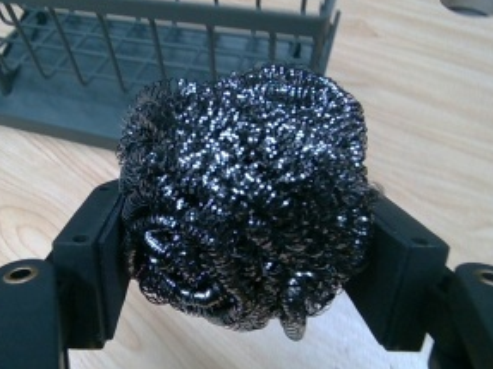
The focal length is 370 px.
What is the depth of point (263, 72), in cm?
8.3
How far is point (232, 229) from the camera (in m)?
0.07
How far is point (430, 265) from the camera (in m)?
0.07
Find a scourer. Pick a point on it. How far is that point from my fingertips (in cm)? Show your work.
Where the fingertips would meet: at (231, 215), depth ≈ 11.2 cm
Scourer: at (249, 194), depth ≈ 7.1 cm
Forward = object depth - fingertip depth = 7.1 - 11.2 = -4.1 cm
Right of the fingertips ≈ 0.0 cm
Down from the fingertips ≈ -0.6 cm
Distance = √(forward² + right² + down²) = √((-4.1)² + 0.0² + (-0.6)²) = 4.1 cm
